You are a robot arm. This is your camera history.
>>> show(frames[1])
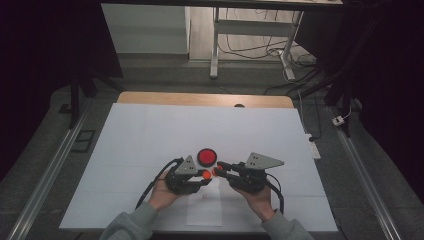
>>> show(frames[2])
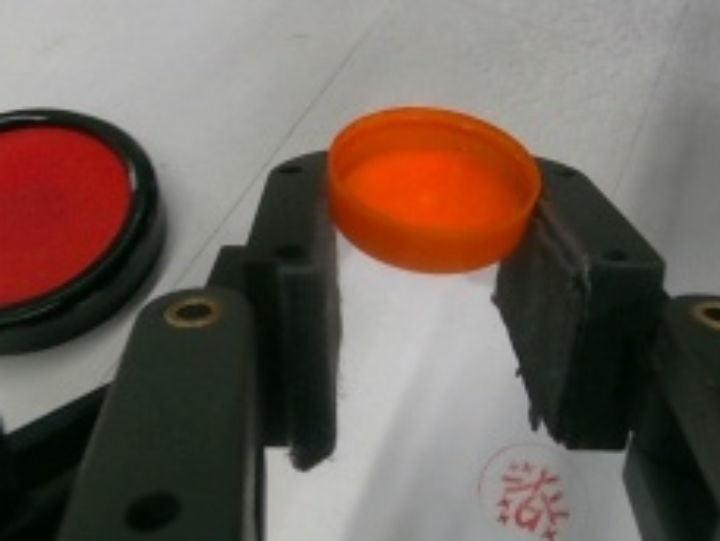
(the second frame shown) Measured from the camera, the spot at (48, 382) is 16cm away.
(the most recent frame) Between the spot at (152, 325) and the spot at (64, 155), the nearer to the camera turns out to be the spot at (152, 325).
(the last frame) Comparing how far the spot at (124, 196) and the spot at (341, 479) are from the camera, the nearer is the spot at (341, 479).
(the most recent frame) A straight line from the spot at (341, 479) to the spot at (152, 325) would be 9cm long.
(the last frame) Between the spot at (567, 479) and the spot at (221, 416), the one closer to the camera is the spot at (221, 416).
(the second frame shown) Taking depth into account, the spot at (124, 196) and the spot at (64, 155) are 2cm apart.
